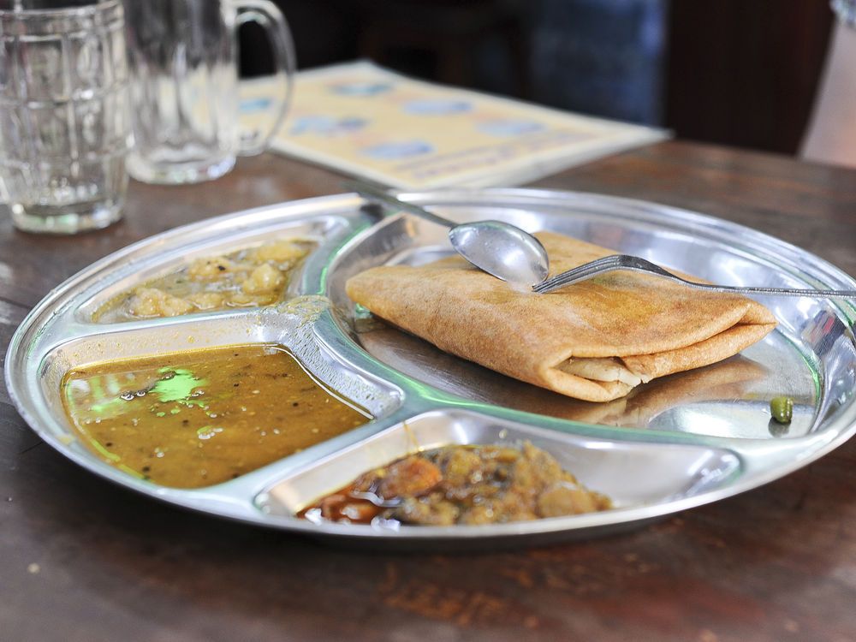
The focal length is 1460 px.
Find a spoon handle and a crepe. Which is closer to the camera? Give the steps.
Spoon handle: at (395, 202), depth: about 64.8 cm
Crepe: at (566, 321), depth: about 52.0 cm
Depths: 52.0 < 64.8
Closer to the camera: crepe
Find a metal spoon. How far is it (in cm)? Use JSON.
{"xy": [481, 241], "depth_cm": 58.5}
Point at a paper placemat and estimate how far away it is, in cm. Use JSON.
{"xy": [433, 130], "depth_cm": 87.2}
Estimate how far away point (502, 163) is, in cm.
79.4
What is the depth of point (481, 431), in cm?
48.3
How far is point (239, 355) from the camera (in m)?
0.545
